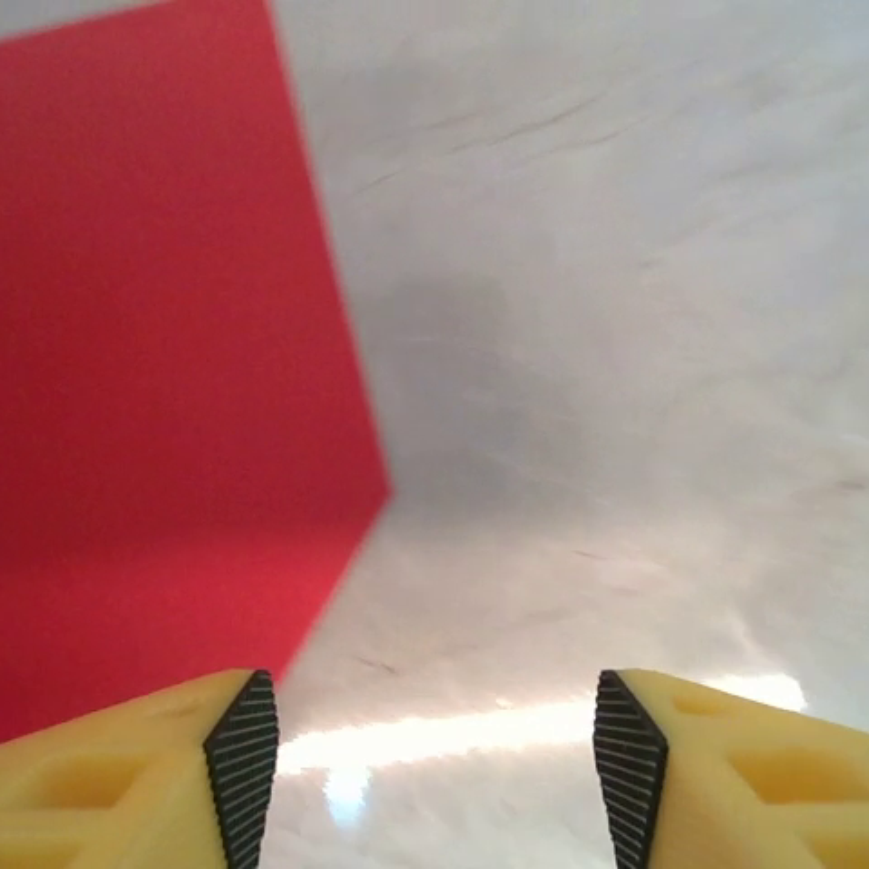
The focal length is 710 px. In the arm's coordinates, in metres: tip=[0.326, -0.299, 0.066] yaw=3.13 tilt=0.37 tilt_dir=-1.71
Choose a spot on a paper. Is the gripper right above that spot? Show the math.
Paper: pixel (95, 362)
Where the gripper would land: (421, 597)
Gap right in the image: about -0.061 m
Gap up in the image: about 0.045 m
Image right, in the arm's axes = (cos(yaw), sin(yaw)) = (cos(3.13), sin(3.13)) = (-1.000, 0.012)
Image up, in the arm's axes = (-sin(yaw), cos(yaw)) = (-0.012, -1.000)
Move = gap right * image right + gap up * image up = -0.061 * (-1.000, 0.012) + 0.045 * (-0.012, -1.000) = (0.060, -0.046) m
Goal = tip + move = (0.326, -0.299) + (0.060, -0.046) = (0.386, -0.345) m
Distance to move = sqrt(0.060^2 + (-0.046)^2) = 0.076 m
Lined up (within 0.02 m)? 0.076 >= 0.02, so no
